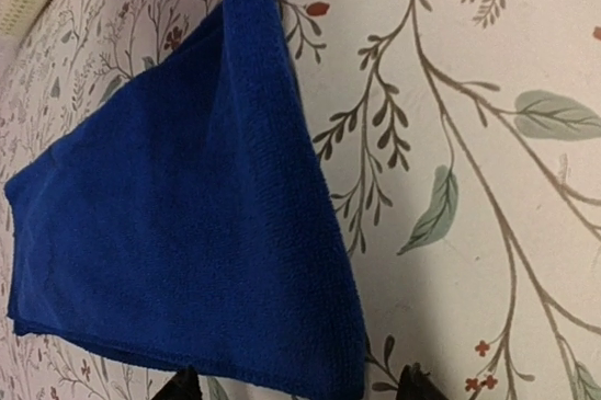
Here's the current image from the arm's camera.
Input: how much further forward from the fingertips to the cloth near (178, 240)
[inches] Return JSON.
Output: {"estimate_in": 2.5}
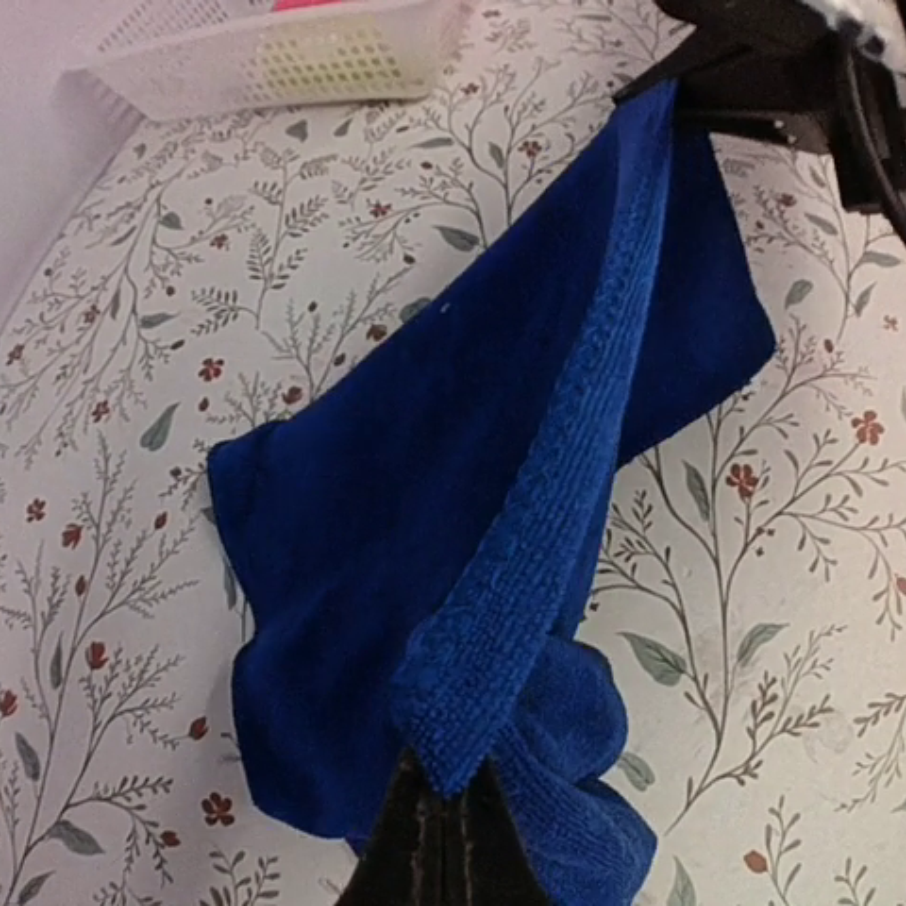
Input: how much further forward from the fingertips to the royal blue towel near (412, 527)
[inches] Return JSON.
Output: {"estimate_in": 6.6}
